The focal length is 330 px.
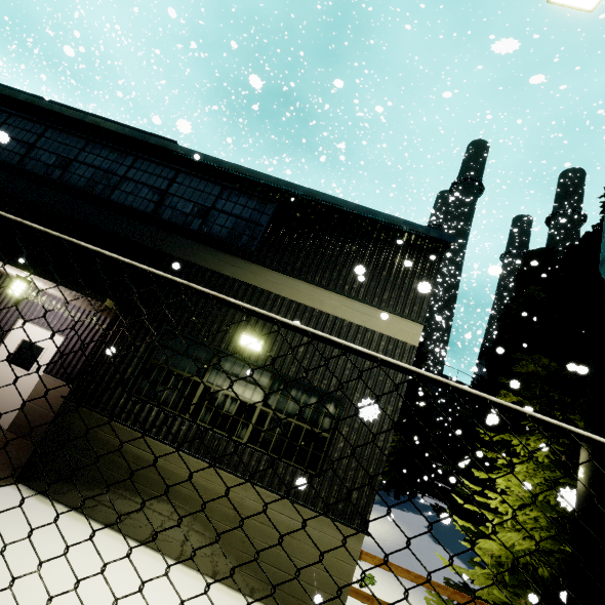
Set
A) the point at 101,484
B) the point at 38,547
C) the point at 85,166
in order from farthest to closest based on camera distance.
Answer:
the point at 85,166
the point at 101,484
the point at 38,547

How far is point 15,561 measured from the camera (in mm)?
3793

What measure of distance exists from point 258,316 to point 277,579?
587 centimetres

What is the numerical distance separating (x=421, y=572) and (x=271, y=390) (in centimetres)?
881

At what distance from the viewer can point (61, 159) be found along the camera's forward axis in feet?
27.2

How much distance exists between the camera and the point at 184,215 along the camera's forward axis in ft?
25.6

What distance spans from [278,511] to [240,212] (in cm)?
628

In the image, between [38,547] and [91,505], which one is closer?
[38,547]

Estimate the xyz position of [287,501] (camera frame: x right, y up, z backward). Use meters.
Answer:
(-0.26, -3.47, -5.60)

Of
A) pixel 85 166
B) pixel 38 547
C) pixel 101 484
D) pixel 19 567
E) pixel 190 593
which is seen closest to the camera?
pixel 19 567

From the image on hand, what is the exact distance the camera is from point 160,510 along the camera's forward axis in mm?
5489

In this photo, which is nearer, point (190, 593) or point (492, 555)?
point (190, 593)

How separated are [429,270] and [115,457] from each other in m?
7.25

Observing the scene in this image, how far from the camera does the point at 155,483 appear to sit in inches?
222

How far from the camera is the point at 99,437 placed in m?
5.87

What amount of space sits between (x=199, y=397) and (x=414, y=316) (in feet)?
15.3

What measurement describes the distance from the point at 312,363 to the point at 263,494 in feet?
8.12

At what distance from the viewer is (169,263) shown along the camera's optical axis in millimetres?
7181

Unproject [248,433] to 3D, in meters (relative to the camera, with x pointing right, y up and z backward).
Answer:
(-1.02, -2.48, -6.11)

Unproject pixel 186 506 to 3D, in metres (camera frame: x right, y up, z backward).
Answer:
(-2.02, -3.52, -5.53)

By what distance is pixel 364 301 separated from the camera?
6933 millimetres

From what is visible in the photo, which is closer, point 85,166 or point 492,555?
point 492,555

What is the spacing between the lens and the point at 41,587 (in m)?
3.58
